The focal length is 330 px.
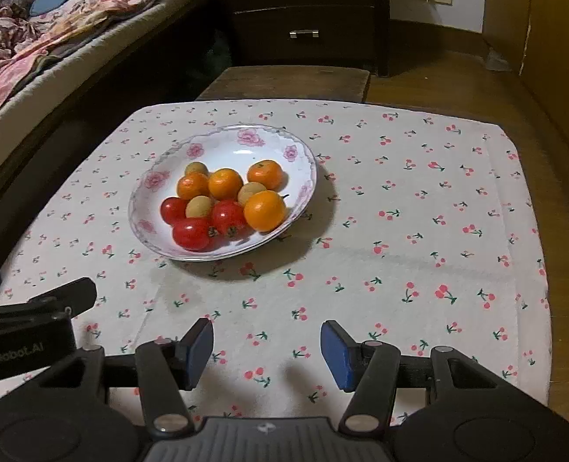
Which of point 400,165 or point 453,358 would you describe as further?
point 400,165

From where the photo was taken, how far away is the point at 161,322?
0.250 metres

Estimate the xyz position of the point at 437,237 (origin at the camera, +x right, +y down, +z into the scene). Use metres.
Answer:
(0.135, 0.004, 0.265)

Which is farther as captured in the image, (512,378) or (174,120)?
(174,120)

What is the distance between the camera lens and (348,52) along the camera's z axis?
950 mm

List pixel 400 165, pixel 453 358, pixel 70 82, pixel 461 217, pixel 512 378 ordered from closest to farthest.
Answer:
1. pixel 453 358
2. pixel 512 378
3. pixel 461 217
4. pixel 400 165
5. pixel 70 82

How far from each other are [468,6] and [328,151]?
1.289 meters

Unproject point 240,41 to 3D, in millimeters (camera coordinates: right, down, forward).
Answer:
(-140, -660, 980)

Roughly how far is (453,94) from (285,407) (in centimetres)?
109.0

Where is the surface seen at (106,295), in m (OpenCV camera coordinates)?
(-0.169, 0.060, 0.272)

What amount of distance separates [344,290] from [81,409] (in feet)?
0.715

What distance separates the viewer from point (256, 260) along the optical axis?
0.276 m

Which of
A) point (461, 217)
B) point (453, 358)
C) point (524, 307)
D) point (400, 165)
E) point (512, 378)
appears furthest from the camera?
point (400, 165)

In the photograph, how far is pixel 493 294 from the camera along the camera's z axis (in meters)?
0.221

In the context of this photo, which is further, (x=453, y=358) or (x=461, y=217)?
(x=461, y=217)

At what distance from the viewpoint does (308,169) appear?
0.981 ft

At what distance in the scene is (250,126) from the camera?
353mm

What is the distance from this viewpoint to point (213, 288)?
0.868 ft

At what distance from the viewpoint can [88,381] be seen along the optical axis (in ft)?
0.199

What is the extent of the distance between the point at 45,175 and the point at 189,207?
1.030 feet

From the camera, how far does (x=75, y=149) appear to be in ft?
1.513

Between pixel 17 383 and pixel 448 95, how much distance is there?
1232mm

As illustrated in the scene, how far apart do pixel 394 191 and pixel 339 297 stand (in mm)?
126
